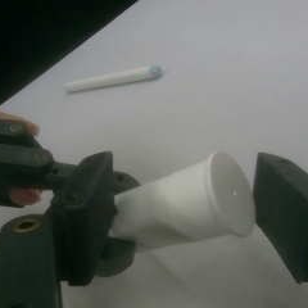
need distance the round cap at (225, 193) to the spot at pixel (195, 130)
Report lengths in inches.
4.9 in
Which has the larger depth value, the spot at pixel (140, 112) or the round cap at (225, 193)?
the spot at pixel (140, 112)
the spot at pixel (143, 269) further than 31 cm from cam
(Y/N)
N
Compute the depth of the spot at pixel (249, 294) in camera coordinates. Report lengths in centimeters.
11.7 cm
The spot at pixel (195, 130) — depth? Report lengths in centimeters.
20.5 cm
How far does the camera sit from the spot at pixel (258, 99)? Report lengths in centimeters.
19.8 cm
